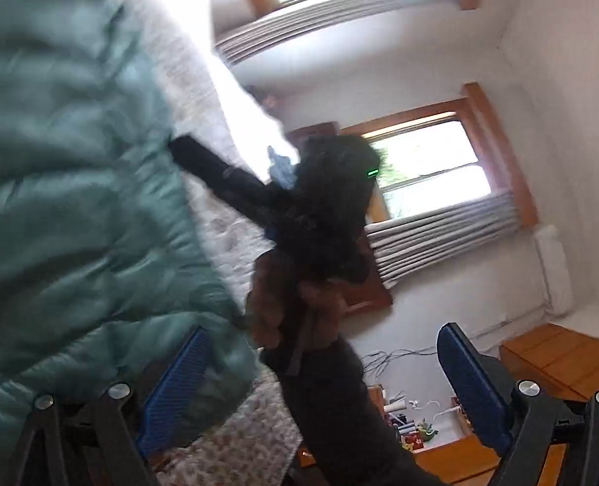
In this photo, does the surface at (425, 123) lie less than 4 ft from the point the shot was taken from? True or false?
False.

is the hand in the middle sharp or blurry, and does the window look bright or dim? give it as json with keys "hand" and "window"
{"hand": "blurry", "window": "bright"}

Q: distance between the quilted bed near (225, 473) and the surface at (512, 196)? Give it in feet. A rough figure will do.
About 10 ft.

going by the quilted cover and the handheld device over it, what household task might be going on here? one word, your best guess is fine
bedmaking

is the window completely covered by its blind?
no, it isn't

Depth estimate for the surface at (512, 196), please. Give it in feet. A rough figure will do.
About 8 ft.

